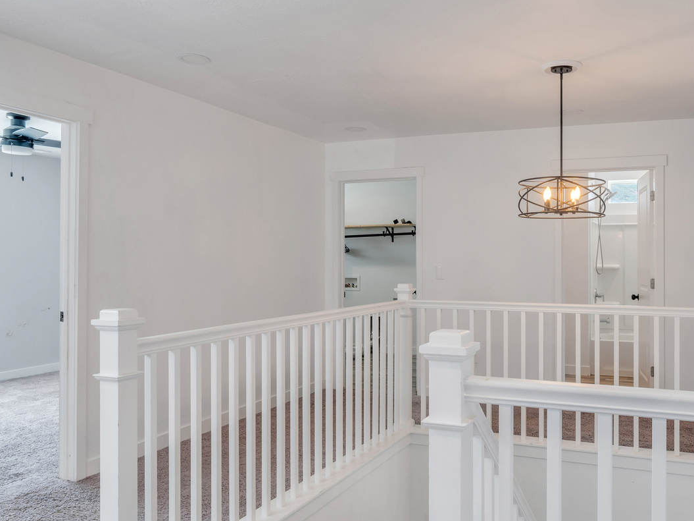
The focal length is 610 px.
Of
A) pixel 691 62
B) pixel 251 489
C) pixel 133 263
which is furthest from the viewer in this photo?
pixel 133 263

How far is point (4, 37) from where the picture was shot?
3.16m

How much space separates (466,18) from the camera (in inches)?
106

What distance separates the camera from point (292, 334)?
9.05 feet

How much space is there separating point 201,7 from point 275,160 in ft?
7.61

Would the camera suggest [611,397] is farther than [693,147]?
No

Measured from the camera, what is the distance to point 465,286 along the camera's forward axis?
16.9 feet

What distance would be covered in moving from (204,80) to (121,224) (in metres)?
0.98

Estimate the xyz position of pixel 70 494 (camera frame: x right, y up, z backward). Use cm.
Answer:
(-135, -116, -315)

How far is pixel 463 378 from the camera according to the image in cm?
127

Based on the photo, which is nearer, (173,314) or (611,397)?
(611,397)

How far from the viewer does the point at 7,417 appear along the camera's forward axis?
4813mm

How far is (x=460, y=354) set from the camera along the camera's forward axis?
1257 millimetres

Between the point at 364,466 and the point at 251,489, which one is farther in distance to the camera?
the point at 364,466

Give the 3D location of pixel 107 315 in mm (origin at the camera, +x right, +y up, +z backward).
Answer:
(-743, -179, -2020)

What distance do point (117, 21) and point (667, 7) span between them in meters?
2.42

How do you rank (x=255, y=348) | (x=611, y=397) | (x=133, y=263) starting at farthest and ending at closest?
(x=255, y=348) → (x=133, y=263) → (x=611, y=397)

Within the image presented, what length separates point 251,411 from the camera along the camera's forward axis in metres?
2.32

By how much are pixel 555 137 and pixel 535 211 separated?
617 mm

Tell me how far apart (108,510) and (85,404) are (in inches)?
58.5

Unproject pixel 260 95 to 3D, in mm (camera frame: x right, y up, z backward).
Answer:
(-541, 1070, -4093)

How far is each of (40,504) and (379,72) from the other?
2.82 metres

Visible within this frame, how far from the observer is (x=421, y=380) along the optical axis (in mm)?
3584
